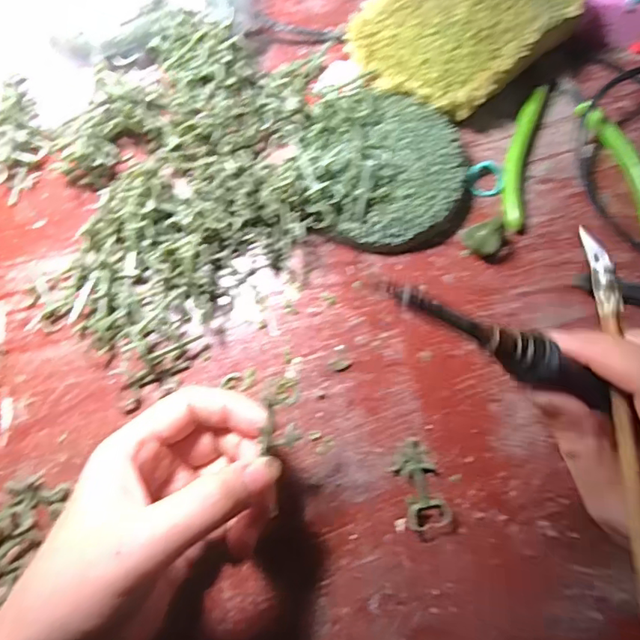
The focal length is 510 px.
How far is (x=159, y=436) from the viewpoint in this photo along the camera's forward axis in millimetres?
245

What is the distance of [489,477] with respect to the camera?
11.28 inches

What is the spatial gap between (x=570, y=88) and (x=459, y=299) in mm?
171

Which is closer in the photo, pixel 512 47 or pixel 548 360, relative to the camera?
pixel 548 360

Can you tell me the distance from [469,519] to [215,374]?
6.24 inches

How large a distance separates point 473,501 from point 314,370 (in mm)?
109

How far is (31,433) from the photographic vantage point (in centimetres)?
29.7

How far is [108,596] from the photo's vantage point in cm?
19.9

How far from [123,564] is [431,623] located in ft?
0.518

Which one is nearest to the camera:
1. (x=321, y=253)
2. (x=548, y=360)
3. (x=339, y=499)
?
(x=548, y=360)

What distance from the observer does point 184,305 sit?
305 mm

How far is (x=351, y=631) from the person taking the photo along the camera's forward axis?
0.272 meters

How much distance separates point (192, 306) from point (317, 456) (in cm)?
11.2

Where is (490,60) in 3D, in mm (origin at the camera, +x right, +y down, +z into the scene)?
(104, -160, 293)

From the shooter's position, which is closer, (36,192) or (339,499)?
(339,499)

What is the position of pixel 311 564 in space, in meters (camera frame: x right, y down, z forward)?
(-0.004, 0.122, 0.278)

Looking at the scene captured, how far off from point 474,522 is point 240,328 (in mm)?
165

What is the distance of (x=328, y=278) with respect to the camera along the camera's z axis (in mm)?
311

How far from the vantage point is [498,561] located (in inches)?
10.88

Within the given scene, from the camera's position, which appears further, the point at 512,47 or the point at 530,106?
the point at 530,106

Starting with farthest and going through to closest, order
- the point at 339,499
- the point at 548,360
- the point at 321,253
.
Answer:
the point at 321,253, the point at 339,499, the point at 548,360

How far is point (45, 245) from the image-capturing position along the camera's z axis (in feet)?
1.044

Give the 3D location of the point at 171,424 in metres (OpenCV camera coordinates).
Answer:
(-0.070, 0.047, 0.249)
